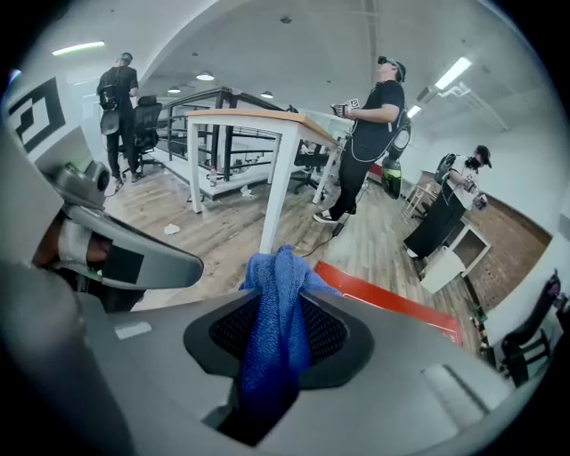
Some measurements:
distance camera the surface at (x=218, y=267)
68.0 cm
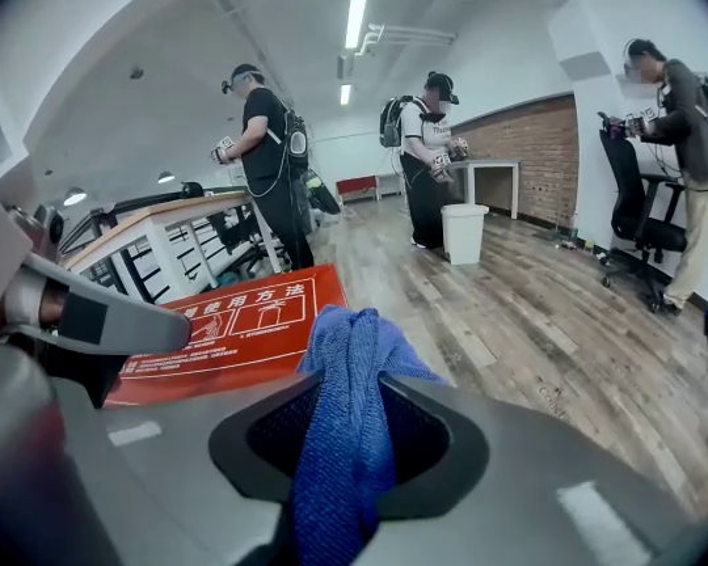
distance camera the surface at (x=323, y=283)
24.0 cm
